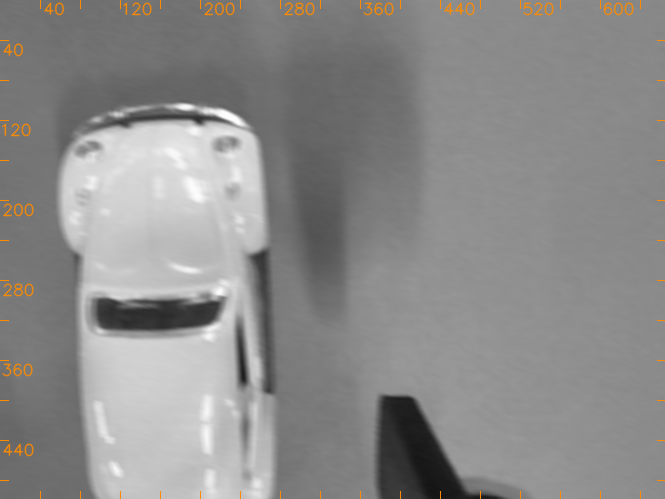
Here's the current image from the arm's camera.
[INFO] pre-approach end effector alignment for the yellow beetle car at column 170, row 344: left by 0cm and up by 2cm
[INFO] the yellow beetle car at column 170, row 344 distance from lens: 15cm
